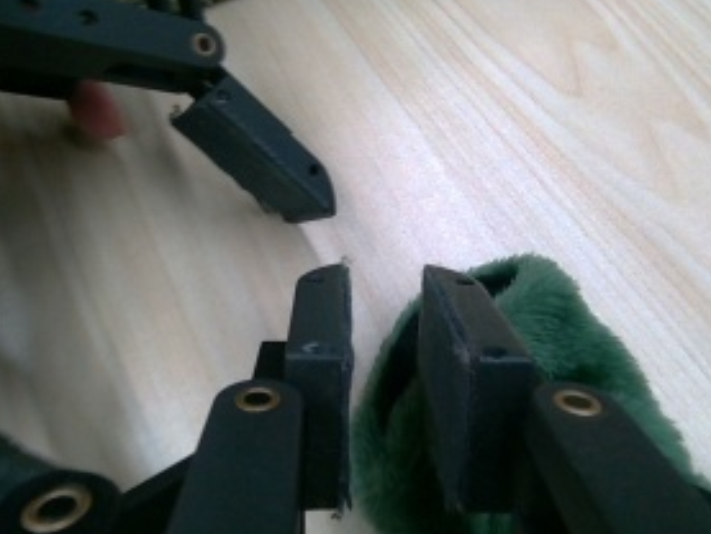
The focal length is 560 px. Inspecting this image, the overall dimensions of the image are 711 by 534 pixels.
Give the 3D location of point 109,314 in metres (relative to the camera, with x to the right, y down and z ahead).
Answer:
(-0.065, 0.013, 0.144)

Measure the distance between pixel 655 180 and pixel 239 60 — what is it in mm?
129

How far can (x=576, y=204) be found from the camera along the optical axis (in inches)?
6.14

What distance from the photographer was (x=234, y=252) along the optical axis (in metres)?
0.15

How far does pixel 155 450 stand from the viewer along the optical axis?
0.427 feet

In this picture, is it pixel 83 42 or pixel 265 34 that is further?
pixel 265 34

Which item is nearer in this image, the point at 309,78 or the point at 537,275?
the point at 537,275

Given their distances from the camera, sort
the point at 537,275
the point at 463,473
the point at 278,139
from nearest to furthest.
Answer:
the point at 463,473
the point at 537,275
the point at 278,139

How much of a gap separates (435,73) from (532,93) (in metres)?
0.03

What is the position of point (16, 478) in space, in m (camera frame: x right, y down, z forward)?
(-0.060, 0.037, 0.094)

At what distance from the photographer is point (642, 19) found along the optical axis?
0.18m

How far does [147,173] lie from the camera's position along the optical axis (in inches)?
6.37

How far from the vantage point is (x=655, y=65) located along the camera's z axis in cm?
17.5

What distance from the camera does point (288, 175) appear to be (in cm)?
13.2

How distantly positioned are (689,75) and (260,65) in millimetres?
132

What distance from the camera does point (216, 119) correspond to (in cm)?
12.4

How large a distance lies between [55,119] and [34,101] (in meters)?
0.01

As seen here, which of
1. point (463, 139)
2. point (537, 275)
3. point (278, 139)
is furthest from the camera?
point (463, 139)

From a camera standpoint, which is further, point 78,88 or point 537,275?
point 78,88

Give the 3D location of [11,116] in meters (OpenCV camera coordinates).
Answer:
(-0.109, -0.048, 0.171)

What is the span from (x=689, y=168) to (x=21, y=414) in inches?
7.46

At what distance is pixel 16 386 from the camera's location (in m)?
0.14

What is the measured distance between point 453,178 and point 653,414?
0.09 metres
